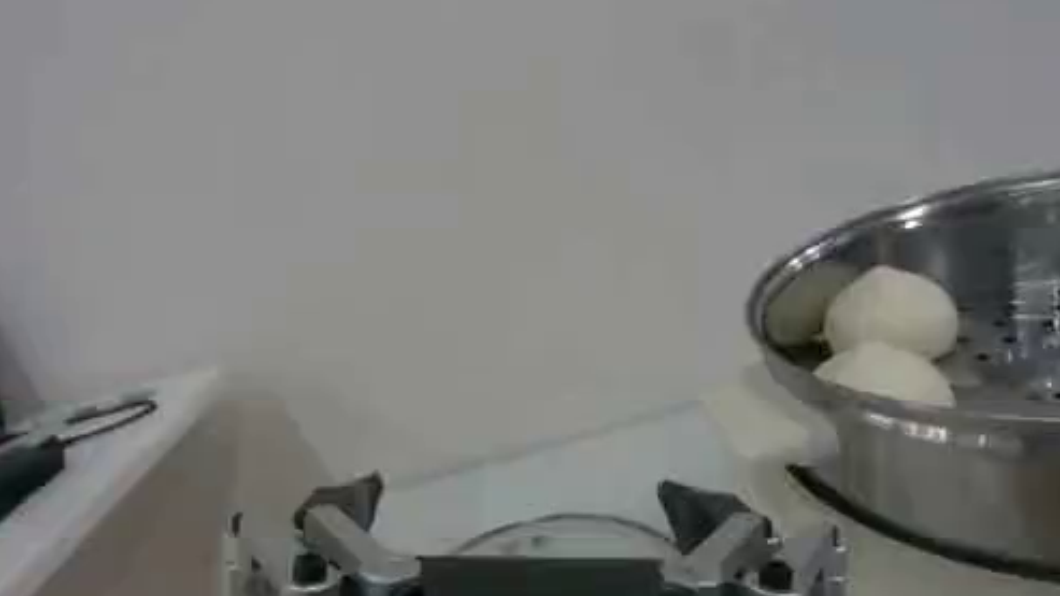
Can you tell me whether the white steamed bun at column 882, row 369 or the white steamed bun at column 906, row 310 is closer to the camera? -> the white steamed bun at column 882, row 369
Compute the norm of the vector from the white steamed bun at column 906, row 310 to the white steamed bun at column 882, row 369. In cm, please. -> 8.4 cm
